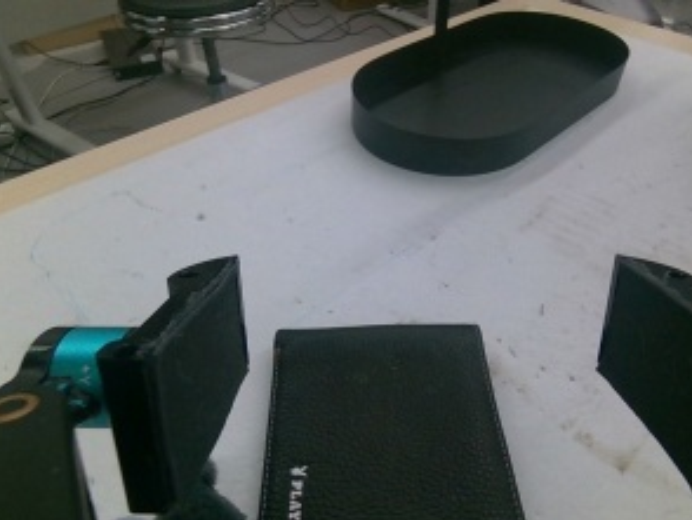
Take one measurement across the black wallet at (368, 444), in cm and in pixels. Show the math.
Real size ≈ 9.4 cm
Opposite edges: (267, 444), (504, 444)
Apparent size = 504 - 267 = 237 px
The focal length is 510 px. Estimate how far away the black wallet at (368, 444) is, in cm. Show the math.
Depth = focal length × real size / apparent size = 510 × 9.4 / 237 = 20.2 cm
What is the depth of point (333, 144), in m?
0.395
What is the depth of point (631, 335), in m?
0.095
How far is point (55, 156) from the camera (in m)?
1.446
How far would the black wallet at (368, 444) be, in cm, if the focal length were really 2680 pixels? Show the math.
Depth = focal length × real size / apparent size = 2680 × 9.4 / 237 = 106.3 cm
